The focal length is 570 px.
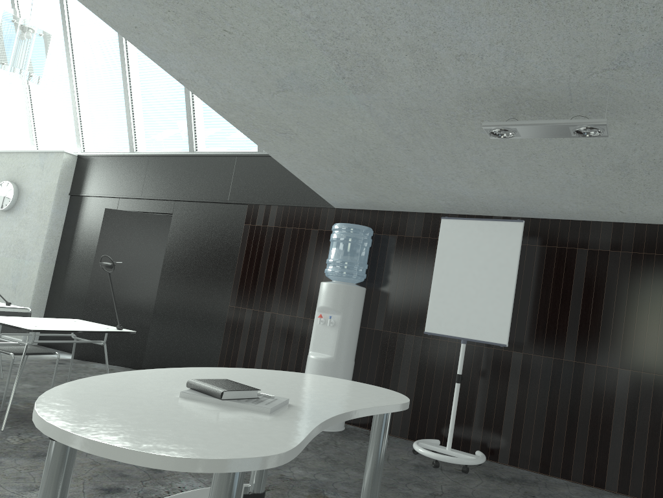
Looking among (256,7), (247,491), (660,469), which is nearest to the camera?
(247,491)

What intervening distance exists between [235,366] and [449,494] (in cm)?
286

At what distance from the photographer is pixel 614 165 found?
3.54m

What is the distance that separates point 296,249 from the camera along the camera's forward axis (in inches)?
227

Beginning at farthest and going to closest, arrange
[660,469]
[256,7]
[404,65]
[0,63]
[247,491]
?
[660,469], [0,63], [404,65], [256,7], [247,491]

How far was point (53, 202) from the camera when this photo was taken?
7.41m

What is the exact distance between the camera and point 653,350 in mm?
4185

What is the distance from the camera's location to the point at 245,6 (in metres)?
2.79

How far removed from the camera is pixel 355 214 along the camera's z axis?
5.53m

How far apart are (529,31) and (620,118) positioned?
2.85 feet

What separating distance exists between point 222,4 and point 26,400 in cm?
345

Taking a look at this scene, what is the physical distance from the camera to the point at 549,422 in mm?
4453

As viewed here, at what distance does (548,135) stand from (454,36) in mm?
793

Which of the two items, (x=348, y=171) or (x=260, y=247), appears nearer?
(x=348, y=171)

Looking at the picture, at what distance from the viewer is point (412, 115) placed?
3471mm

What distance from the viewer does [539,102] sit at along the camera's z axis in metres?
3.04

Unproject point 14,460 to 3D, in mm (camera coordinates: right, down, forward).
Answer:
(-1750, 1163, 3170)

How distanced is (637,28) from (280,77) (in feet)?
6.12

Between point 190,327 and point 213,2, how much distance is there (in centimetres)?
414

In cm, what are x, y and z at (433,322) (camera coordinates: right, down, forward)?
(82, 59, 460)

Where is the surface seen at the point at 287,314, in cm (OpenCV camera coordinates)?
(-44, 65, 570)

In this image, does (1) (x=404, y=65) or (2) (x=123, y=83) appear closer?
(1) (x=404, y=65)

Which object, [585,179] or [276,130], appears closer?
[585,179]
